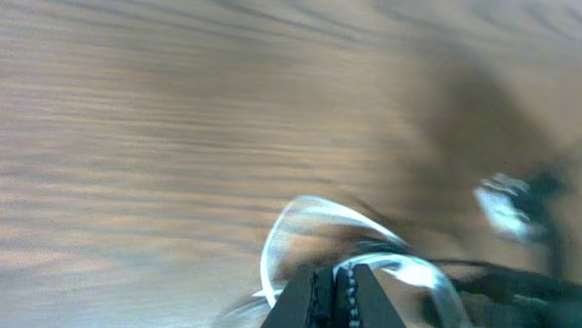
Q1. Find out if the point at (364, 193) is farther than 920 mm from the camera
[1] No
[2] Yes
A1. [1]

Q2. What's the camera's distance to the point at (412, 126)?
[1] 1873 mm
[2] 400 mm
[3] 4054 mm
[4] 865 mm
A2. [2]

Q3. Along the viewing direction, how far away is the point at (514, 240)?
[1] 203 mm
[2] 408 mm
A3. [2]

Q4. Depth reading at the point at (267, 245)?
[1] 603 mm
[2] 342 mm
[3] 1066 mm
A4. [2]

